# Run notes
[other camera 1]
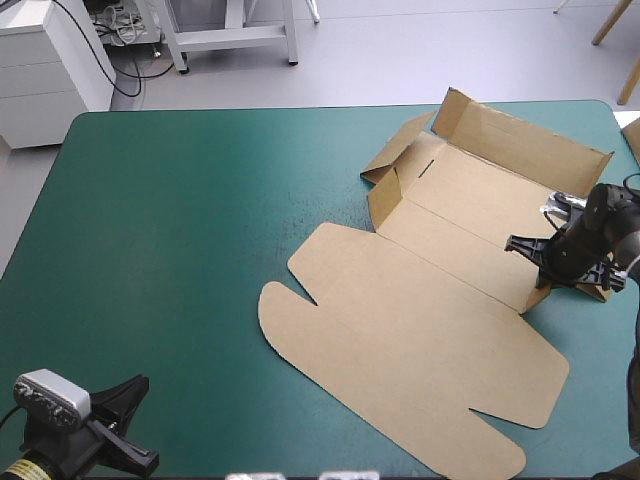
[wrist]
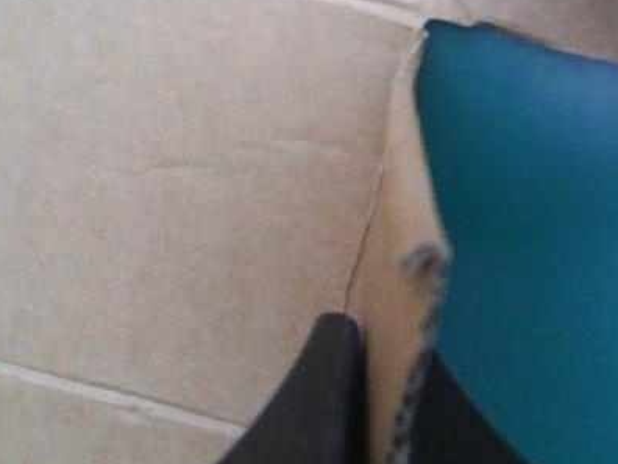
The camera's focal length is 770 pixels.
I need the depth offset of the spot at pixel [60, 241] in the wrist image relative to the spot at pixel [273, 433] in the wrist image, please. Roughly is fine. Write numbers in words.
eighty-two millimetres

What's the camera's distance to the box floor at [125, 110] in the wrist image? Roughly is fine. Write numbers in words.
one hundred fifty-five millimetres

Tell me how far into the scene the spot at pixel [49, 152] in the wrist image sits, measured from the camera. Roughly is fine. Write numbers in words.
one hundred sixty-one millimetres

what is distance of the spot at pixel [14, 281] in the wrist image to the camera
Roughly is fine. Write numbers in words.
one hundred seventy-four millimetres

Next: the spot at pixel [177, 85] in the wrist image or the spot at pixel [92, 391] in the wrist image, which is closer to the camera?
the spot at pixel [177, 85] in the wrist image

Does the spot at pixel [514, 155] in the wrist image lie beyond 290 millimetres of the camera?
no

